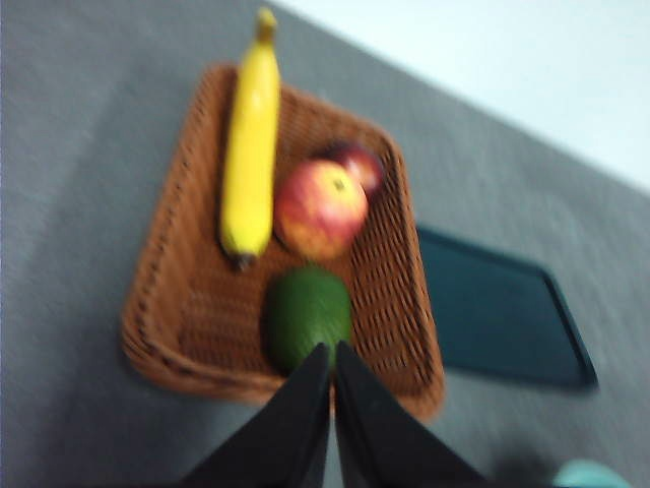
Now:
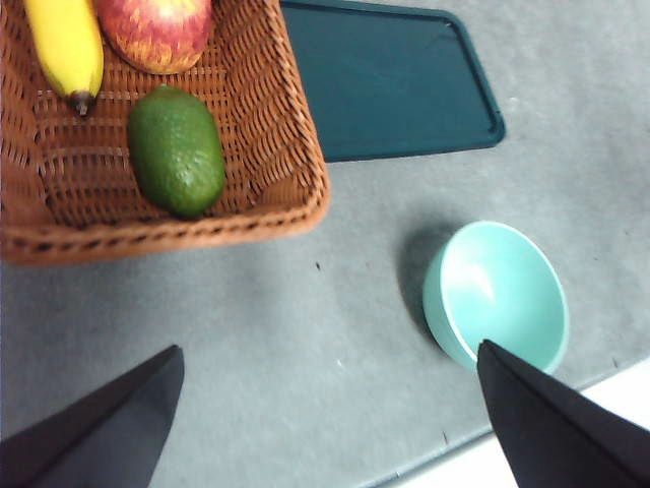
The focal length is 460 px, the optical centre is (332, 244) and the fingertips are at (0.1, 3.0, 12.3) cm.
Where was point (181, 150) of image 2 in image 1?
[320, 314]
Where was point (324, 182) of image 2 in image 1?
[440, 381]
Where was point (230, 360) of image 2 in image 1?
out of view
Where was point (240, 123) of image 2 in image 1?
[358, 312]
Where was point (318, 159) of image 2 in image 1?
[437, 358]
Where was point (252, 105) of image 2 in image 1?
[374, 298]
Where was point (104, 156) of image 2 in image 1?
[240, 311]
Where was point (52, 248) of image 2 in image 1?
[189, 376]
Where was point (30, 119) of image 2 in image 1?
[192, 265]
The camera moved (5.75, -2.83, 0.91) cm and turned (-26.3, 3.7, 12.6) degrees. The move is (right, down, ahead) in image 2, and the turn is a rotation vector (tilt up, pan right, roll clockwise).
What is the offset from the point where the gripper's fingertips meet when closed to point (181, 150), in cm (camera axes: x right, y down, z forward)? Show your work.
Match in image 1: (320, 314)
Lens distortion: small
Corrected for the turn = (320, 314) rotated by (26.3, -3.7, -12.6) degrees = (281, 104)
Parallax in x = 281 - 181 = 100 px
Pixels from centre = 281 - 332 = -51 px
Depth = (focal length * move right - pixels from centre * move ahead) / parallax = (460 * 5.75 - (-51) * 0.91) / 100 = (2645 - (-46.41)) / 100 = 2691.41 / 100 = 26.9 cm
Right of the camera = (x - centre x) * depth / focal length = (181 - 332) * 26.9 / 460 = -8.8 cm
Down from the camera = (y - centre y) * depth / focal length = (150 - 244) * 26.9 / 460 = -5.5 cm
From the fingertips = (right, down, depth) - fingertips = (-8.8, -5.5, 26.9) - (0.1, 3.0, 12.3) = (-8.9, -8.5, 14.6) cm
Is that point where the fingertips would close? no
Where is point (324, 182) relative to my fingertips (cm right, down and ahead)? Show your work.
Match in image 1: (440, 381)
Lens distortion: small
Corrected for the turn = (440, 381) rotated by (26.3, -3.7, -12.6) degrees = (411, 144)
Parallax in x = 411 - 324 = 87 px
Pixels from centre = 411 - 332 = 79 px
Depth = (focal length * move right - pixels from centre * move ahead) / parallax = (460 * 5.75 - 79 * 0.91) / 87 = (2645 - 71.89) / 87 = 2573.11 / 87 = 29.6 cm
Right of the camera = (x - centre x) * depth / focal length = (324 - 332) * 29.6 / 460 = -0.5 cm
Down from the camera = (y - centre y) * depth / focal length = (182 - 244) * 29.6 / 460 = -4.0 cm
From the fingertips = (right, down, depth) - fingertips = (-0.5, -4.0, 29.6) - (0.1, 3.0, 12.3) = (-0.6, -7.0, 17.3) cm
Is that point where the fingertips would close? no
